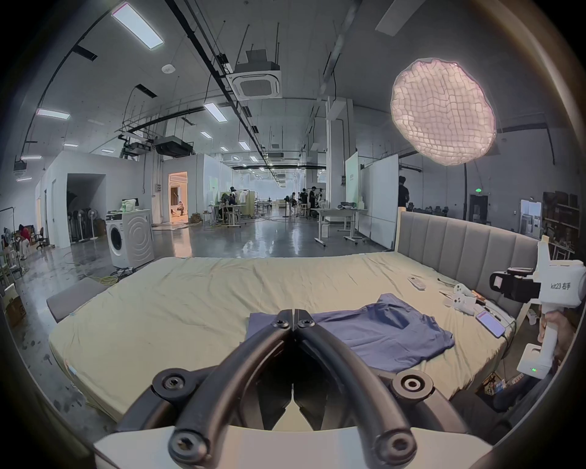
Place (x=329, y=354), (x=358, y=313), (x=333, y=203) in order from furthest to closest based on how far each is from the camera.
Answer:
(x=333, y=203), (x=358, y=313), (x=329, y=354)

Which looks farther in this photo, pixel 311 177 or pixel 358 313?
pixel 311 177

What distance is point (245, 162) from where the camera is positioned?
288.58 inches

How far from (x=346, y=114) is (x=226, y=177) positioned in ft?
18.800

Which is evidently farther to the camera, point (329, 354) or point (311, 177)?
point (311, 177)

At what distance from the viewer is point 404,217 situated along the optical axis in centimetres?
120.3

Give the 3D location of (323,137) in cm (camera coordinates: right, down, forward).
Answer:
(133.9, -428.0, 679.8)

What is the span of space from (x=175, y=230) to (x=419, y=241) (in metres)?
6.424

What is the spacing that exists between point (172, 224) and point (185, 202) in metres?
1.323

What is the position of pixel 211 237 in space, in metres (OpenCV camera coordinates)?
(-2.195, 0.046, 4.309)

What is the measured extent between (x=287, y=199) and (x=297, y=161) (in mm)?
1996

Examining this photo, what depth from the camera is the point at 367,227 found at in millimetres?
3992

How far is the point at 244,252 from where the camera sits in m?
3.137

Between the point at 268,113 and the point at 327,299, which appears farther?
the point at 268,113

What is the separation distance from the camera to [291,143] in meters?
7.623

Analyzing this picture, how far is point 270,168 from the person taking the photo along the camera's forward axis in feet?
23.697

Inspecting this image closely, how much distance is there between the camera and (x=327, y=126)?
19.275ft

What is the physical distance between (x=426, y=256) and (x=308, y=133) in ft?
25.767

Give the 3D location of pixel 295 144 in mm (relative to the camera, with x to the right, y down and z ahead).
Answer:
(118, -4366, 7642)

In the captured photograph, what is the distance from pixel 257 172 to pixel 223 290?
722.7 centimetres

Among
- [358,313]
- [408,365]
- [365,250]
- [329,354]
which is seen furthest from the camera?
[365,250]

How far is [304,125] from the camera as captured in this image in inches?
281.47

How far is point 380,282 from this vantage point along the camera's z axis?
32.22 inches
